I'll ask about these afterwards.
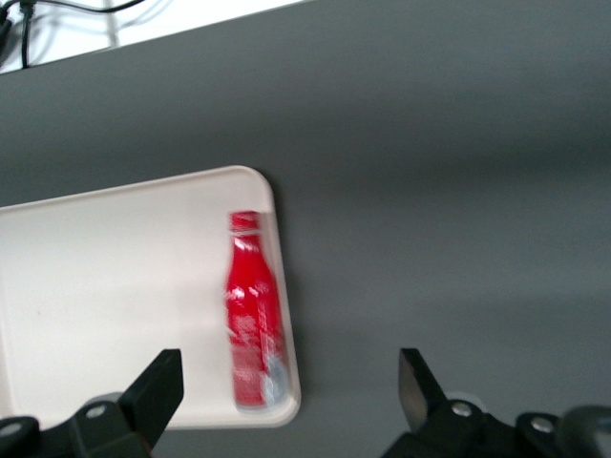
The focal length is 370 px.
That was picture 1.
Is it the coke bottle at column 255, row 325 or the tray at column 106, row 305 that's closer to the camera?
the coke bottle

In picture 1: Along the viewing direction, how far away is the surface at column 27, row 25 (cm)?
43.4cm

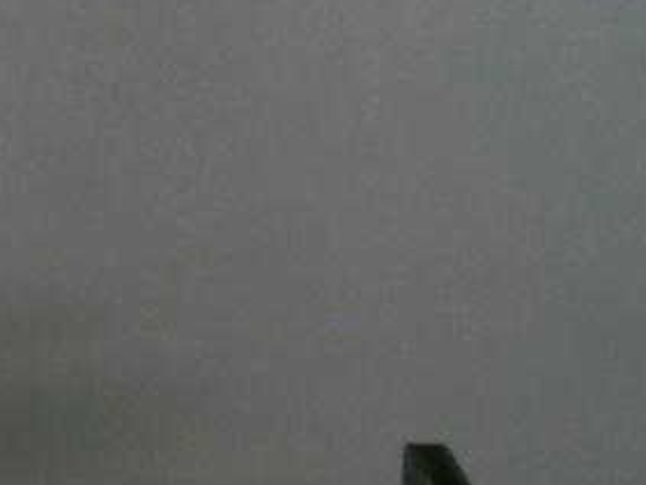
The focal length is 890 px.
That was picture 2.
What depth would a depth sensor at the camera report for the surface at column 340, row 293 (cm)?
57.5cm

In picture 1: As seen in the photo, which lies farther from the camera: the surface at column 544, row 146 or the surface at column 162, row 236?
the surface at column 162, row 236

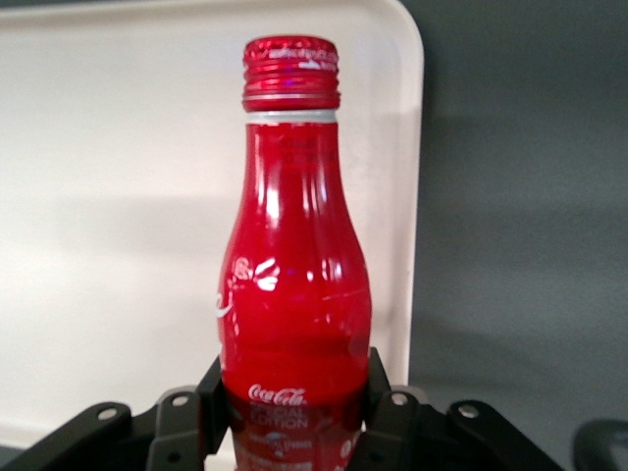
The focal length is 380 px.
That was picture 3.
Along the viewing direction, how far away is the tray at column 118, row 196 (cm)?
22.6cm

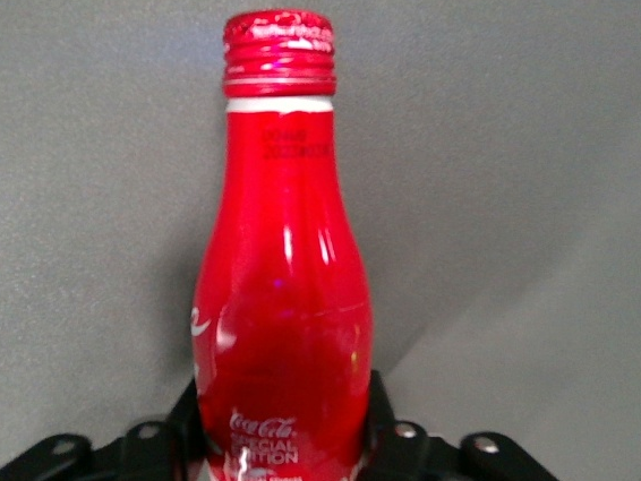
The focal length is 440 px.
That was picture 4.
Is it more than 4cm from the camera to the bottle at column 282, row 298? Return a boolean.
true

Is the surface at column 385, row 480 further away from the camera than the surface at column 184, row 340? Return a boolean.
false

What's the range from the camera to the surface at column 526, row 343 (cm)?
17.9cm

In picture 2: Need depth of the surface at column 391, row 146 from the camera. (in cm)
56.0cm

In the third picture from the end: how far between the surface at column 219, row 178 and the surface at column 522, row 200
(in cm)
19.1cm

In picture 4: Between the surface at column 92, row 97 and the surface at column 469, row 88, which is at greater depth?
the surface at column 469, row 88

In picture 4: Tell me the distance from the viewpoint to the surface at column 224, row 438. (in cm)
11.2cm

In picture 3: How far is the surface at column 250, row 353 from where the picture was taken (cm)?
9.8cm

